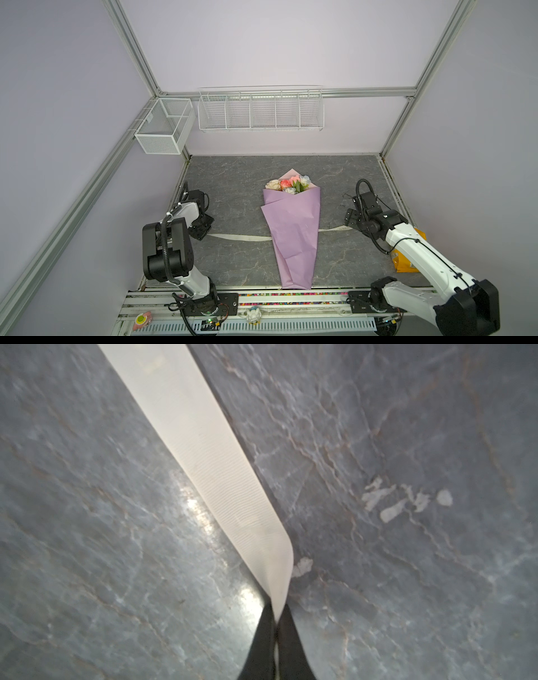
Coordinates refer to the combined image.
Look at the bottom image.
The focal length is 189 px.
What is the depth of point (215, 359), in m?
0.07
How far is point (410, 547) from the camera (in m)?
0.09
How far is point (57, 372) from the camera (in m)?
0.07
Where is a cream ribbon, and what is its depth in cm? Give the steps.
Pixel: (204, 440)
Endpoints: (191, 480), (241, 448)
Size in the image = √((241 - 191)² + (480 - 448)²) = 59 px
Real size ≈ 2.5 cm
Distance = focal length · real size / size in the image = 189 · 2.5 / 59 = 8.0 cm
